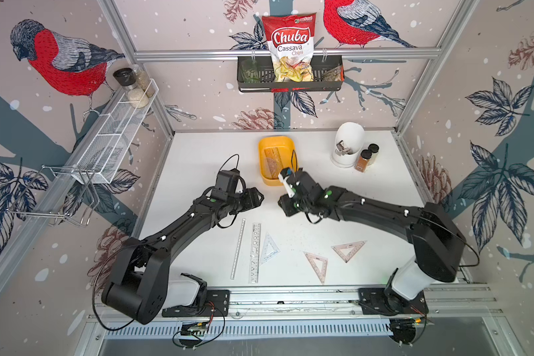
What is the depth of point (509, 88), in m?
0.688
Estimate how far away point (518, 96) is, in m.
0.665
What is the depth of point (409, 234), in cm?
46.3
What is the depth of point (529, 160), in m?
0.642
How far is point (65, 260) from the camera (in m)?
0.662
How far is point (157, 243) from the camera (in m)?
0.462
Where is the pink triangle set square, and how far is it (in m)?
(321, 273), 0.802 m
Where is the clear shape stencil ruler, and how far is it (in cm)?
(255, 248), 85.6 cm
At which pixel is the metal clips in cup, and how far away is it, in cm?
(341, 150), 104.7 cm
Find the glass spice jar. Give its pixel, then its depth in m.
(142, 77), 0.861 m
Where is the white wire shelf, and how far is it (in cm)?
(116, 134), 79.0 cm
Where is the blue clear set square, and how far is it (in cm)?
(268, 240), 87.6 cm
